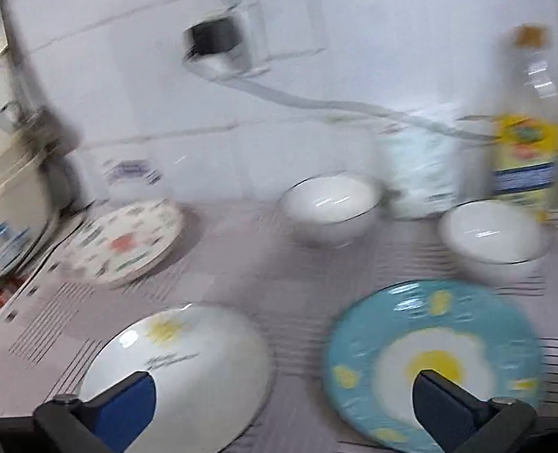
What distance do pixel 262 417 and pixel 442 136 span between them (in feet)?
1.071

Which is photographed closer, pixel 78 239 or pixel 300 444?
pixel 300 444

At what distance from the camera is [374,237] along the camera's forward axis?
1.667ft

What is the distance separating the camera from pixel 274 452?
1.039 ft

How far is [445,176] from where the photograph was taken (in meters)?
0.456

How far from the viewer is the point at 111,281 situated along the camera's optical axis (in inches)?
22.00

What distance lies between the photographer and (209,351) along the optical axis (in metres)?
0.415

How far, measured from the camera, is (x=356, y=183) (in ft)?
1.714

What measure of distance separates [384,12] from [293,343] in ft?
1.126

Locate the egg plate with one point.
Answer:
(433, 365)

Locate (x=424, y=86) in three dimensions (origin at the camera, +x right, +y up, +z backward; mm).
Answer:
(154, 153, -455)

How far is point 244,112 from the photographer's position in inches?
22.06

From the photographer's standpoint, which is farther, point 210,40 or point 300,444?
point 210,40

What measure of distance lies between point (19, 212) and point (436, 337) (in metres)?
0.607

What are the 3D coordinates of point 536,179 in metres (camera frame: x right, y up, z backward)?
(0.244, 0.050, -0.381)

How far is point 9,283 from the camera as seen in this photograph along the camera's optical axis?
62.7 cm

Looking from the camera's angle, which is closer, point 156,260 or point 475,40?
point 475,40

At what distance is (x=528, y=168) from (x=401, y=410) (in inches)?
9.94
